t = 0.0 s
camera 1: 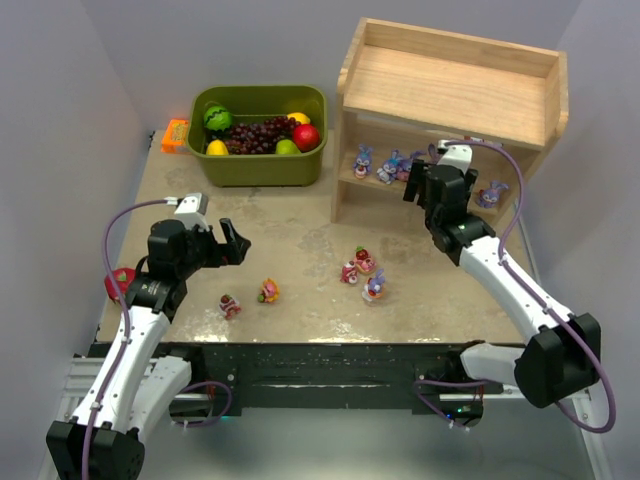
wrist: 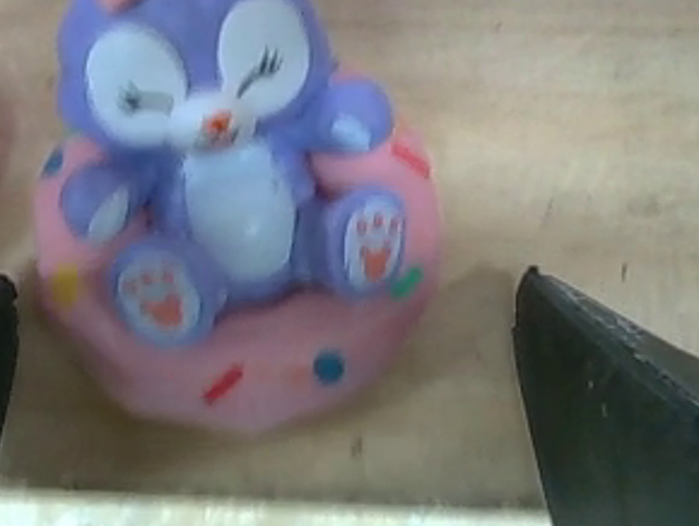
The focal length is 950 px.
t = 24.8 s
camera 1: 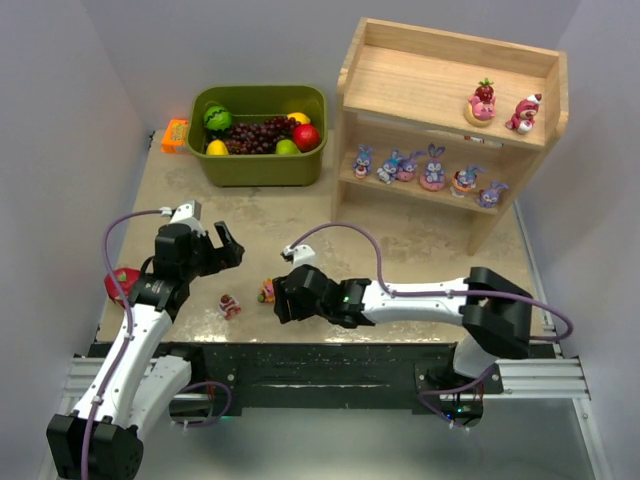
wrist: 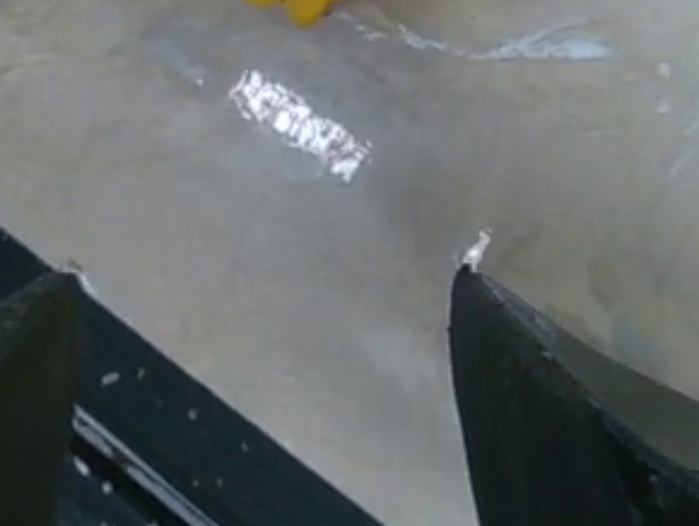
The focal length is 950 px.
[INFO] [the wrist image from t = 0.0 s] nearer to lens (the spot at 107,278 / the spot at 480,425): spot at 107,278
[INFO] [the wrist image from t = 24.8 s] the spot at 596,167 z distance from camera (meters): 0.212
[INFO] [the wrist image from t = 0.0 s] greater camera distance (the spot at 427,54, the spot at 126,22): spot at 427,54
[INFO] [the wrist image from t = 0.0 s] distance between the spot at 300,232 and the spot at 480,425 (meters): 0.045
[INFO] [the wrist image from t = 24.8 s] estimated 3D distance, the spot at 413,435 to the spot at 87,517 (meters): 0.097
